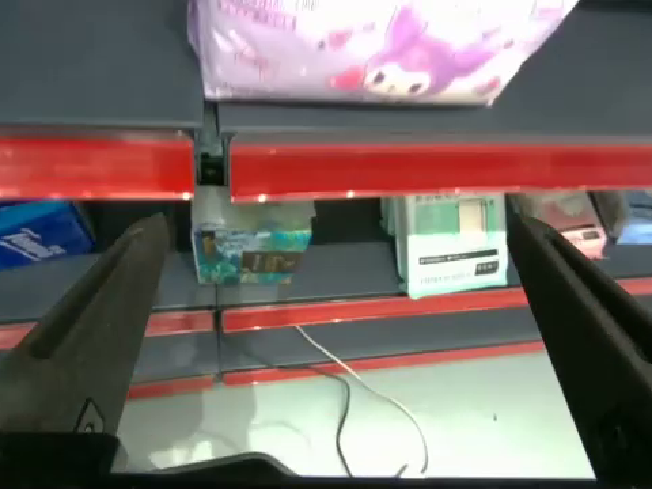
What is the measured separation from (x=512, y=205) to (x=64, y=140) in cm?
74.6

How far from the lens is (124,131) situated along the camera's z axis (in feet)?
0.852

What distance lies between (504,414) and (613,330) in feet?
4.060

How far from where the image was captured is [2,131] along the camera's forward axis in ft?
0.789

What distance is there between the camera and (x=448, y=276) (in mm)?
715

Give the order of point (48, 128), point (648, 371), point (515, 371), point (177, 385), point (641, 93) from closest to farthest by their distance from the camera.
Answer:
point (648, 371), point (48, 128), point (641, 93), point (177, 385), point (515, 371)

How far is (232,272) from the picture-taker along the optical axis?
0.611m

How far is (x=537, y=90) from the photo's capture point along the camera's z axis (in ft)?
1.127

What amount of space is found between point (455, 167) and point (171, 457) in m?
0.951

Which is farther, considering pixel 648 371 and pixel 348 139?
pixel 348 139

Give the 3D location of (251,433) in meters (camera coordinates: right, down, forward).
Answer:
(-0.173, 0.440, 1.019)

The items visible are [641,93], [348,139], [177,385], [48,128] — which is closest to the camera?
[48,128]

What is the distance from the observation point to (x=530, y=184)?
13.84 inches

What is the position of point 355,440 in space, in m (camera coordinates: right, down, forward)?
(0.068, 0.468, 1.060)

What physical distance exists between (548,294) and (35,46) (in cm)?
31.1

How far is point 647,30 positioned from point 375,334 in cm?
77.6

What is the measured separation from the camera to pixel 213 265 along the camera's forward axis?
0.581 metres

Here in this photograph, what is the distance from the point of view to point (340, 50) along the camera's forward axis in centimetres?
24.2

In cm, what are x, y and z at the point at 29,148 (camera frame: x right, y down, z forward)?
(-17.3, -5.6, 24.7)

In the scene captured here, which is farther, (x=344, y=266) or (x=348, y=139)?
(x=344, y=266)

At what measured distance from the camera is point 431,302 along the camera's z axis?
0.746m

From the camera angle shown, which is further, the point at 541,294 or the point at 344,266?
the point at 344,266

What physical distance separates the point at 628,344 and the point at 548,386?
131.6 cm
